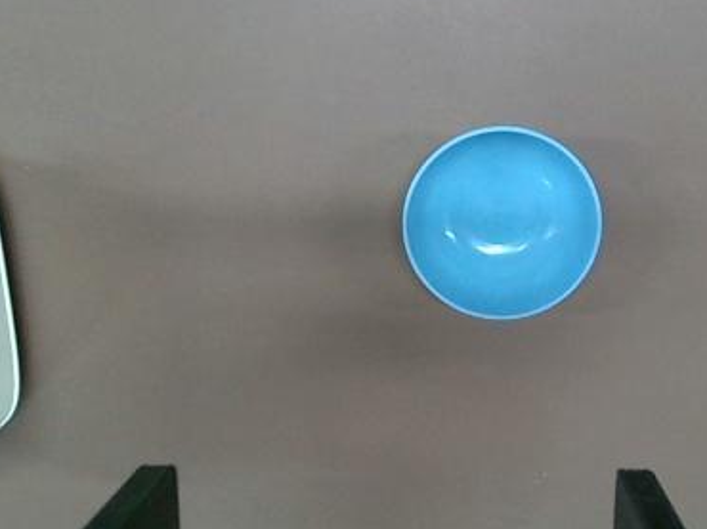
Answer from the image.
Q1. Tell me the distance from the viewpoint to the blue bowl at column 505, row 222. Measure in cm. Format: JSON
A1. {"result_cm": 55.2}

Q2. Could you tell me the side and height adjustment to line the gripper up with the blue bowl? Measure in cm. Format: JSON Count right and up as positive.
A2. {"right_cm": 5.3, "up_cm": 1.5}

